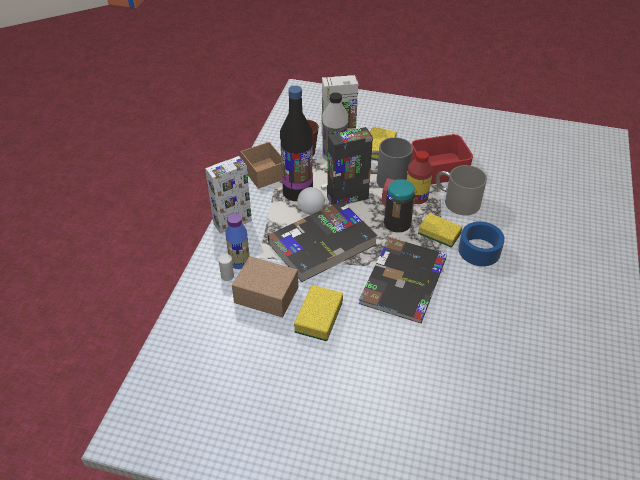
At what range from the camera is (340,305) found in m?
1.452

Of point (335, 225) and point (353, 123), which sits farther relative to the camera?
point (353, 123)

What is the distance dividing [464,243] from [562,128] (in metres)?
0.611

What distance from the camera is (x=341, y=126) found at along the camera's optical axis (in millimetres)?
1726

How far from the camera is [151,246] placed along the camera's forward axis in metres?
2.725

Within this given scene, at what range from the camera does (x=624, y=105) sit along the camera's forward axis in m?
3.423

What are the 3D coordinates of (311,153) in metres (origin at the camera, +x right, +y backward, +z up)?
(-0.020, -1.620, 0.205)

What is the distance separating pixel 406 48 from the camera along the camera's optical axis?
3.805m

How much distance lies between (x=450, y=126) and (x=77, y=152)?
1.925 metres

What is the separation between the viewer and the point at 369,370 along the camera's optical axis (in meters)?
1.351

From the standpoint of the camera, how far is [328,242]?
155.4 centimetres

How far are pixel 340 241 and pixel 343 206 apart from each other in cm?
11.8

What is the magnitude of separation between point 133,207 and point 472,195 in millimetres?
1711

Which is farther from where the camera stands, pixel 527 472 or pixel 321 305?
pixel 321 305

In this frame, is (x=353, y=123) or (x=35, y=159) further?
(x=35, y=159)

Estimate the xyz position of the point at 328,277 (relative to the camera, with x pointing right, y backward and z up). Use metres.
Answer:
(0.019, -1.523, -0.084)

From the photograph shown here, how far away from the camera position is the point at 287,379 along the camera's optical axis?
1.336m
